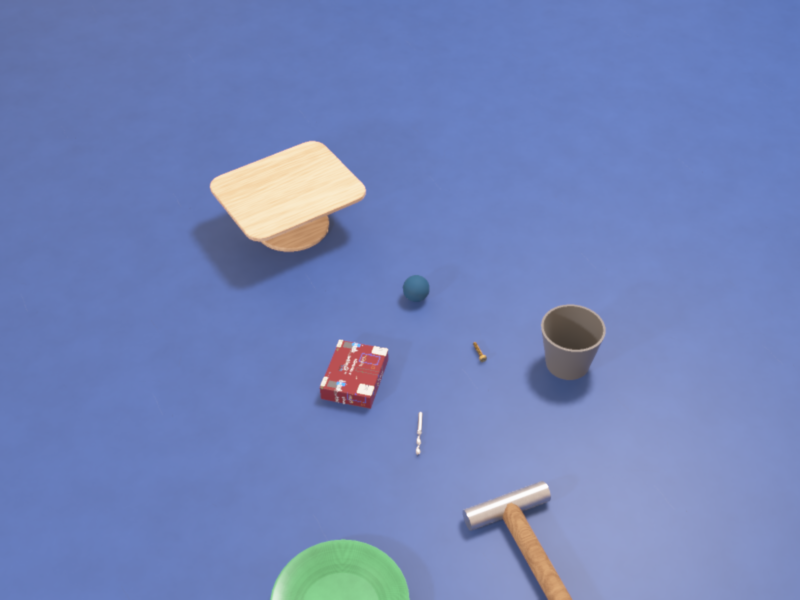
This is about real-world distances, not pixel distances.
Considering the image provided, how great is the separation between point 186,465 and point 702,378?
2.363 feet

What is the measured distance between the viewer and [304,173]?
5.312 ft

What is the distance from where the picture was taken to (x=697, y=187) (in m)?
1.711

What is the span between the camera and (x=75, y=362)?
146.0 cm

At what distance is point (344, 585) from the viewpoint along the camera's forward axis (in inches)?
47.40

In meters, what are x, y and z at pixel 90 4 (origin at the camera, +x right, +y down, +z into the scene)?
(-0.663, -0.633, 2.165)

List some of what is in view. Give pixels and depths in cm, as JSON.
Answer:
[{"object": "ball", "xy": [416, 288], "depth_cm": 150.5}, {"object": "hammer", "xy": [521, 532], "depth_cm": 122.7}]

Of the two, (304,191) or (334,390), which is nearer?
(334,390)

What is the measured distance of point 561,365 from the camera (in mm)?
1397

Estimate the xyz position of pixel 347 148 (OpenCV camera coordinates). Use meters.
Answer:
(-0.094, -0.270, 1.801)

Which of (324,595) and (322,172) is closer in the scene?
(324,595)

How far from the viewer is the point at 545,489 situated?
126.8 centimetres

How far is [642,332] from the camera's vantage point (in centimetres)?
148.4

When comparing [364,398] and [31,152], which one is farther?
[31,152]

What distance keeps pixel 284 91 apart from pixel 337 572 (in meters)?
1.026

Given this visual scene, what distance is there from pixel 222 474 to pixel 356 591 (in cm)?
24.8

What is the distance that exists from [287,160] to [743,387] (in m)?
0.784

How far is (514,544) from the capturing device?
124.3cm
